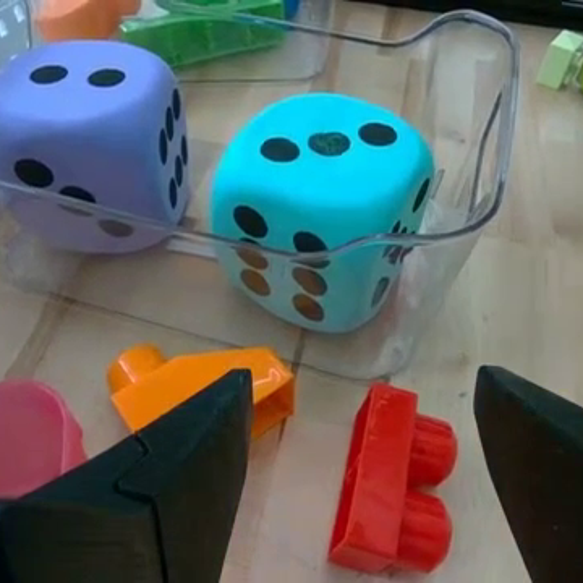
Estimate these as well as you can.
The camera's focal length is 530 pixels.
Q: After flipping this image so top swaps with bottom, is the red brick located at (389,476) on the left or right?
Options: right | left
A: right
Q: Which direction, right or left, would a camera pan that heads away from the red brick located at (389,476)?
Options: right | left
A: left
